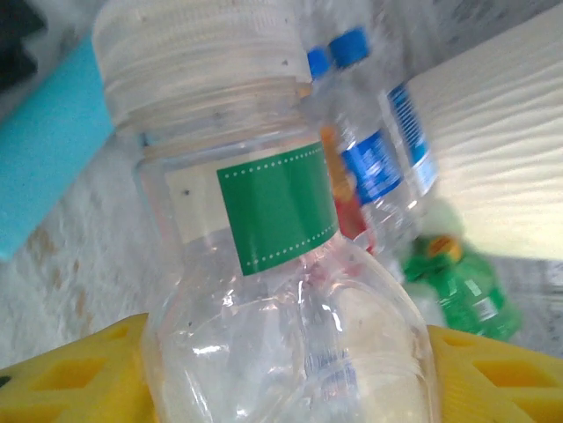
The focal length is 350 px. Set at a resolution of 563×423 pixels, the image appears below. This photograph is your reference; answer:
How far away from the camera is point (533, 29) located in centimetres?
28.2

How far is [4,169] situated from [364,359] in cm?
13.8

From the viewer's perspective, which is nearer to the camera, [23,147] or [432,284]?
[23,147]

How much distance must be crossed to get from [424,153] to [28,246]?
274mm

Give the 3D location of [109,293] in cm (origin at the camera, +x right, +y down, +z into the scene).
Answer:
(-8.8, 4.0, 17.1)

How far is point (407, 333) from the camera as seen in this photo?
7.5cm

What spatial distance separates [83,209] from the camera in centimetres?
16.7

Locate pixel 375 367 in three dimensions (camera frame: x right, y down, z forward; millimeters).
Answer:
(18, 31, 69)

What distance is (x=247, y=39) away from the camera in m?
0.091

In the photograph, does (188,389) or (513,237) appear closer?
(188,389)

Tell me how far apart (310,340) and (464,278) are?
29.5cm

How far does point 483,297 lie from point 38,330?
365mm

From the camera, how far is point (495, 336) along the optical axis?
14.88 inches

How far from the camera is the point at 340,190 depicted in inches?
8.03

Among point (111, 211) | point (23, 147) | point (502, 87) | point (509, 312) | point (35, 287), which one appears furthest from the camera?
point (509, 312)

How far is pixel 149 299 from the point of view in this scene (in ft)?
0.601

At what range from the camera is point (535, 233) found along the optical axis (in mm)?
288
